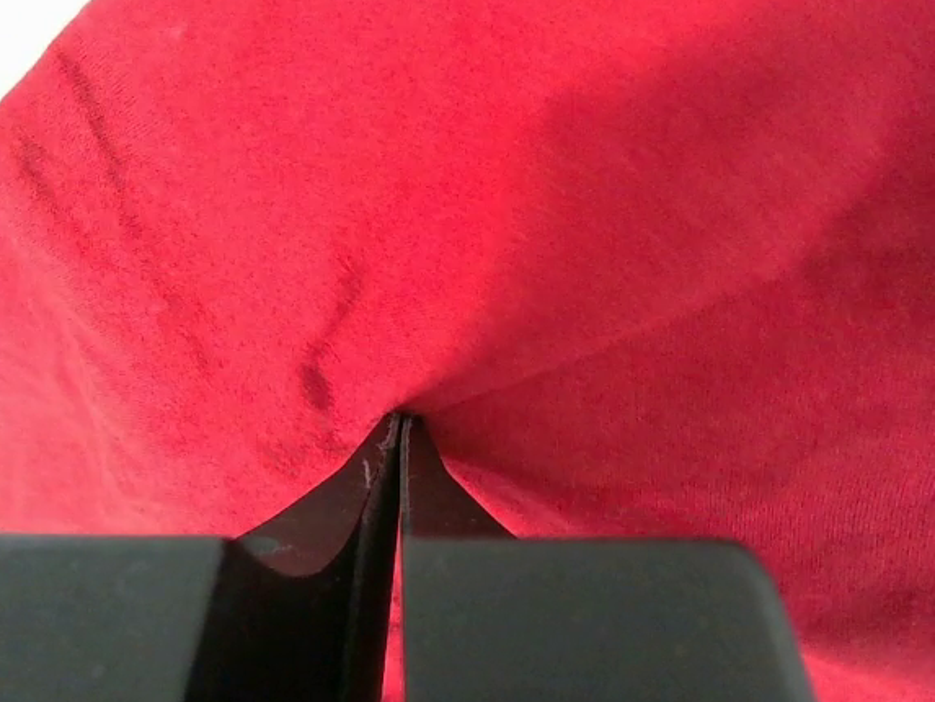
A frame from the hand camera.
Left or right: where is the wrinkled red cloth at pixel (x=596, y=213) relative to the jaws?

Right

